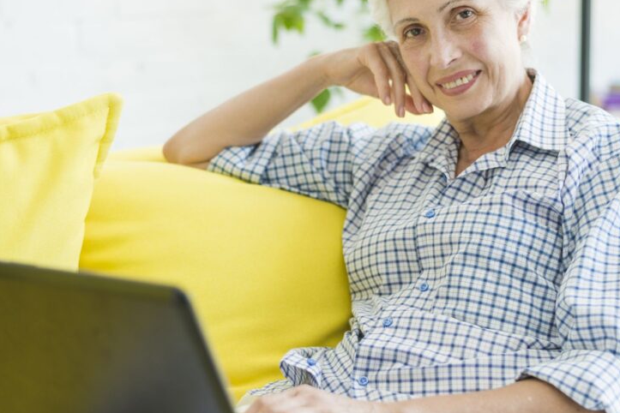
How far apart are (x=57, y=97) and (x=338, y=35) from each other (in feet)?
2.77

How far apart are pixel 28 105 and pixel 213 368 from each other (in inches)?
75.8

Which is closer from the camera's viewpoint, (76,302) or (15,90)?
(76,302)

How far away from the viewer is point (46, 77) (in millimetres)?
2556

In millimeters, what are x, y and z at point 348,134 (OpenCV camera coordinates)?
(67, -126, 1775)

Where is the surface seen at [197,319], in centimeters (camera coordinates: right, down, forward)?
(-8, 8, 75)

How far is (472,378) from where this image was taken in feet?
4.42

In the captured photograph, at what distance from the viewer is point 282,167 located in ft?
5.73

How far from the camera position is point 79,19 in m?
2.57

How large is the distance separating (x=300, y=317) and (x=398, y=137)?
351mm

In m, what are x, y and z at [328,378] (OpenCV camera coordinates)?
(0.03, 0.25, 1.47)

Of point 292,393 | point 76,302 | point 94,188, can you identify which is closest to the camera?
point 76,302

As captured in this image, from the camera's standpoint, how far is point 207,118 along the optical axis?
1.84 m

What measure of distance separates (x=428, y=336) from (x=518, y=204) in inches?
8.8

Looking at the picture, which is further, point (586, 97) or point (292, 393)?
point (586, 97)

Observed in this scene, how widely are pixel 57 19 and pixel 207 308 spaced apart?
125cm

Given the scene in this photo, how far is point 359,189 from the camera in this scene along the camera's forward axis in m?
1.69

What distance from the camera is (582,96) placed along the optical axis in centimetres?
315

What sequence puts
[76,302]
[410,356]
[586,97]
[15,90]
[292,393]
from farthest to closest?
[586,97]
[15,90]
[410,356]
[292,393]
[76,302]

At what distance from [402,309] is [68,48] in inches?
56.5

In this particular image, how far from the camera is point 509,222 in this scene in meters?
1.41

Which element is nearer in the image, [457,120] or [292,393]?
[292,393]

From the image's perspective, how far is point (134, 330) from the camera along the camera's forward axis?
799 millimetres
